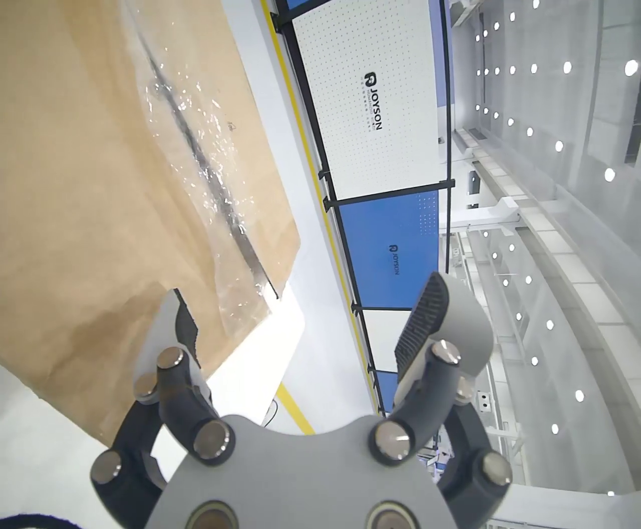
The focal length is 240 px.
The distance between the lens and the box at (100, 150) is 4.1in.
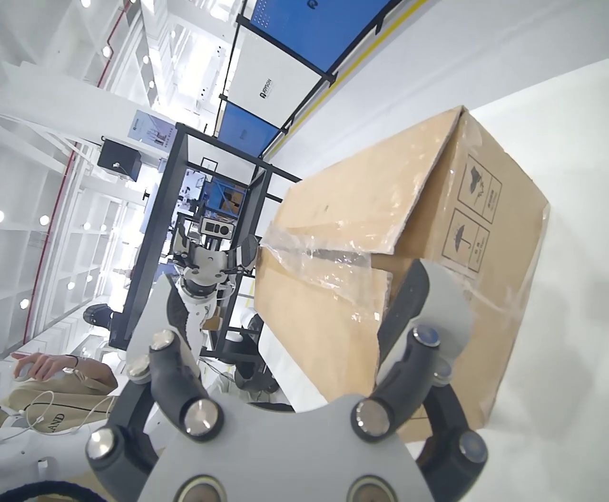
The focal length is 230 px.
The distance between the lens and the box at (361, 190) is 8.3in.
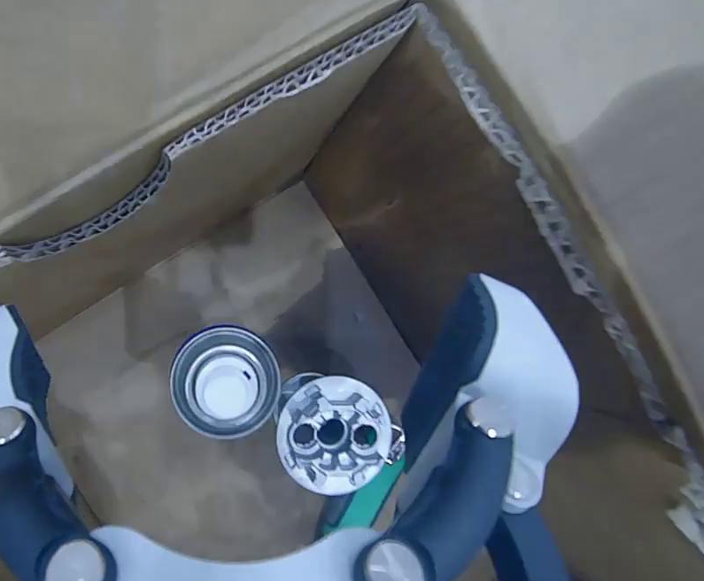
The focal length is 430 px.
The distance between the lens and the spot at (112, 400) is 9.0in.
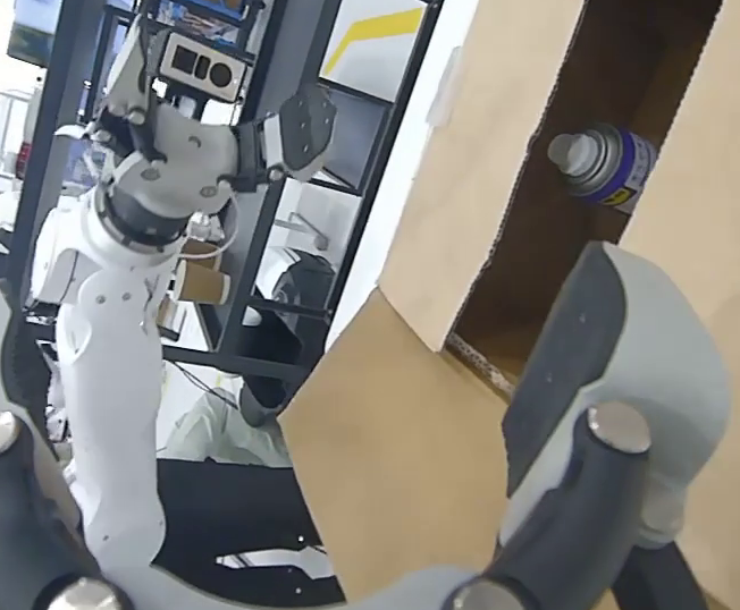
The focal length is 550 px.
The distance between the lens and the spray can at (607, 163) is 11.7in.
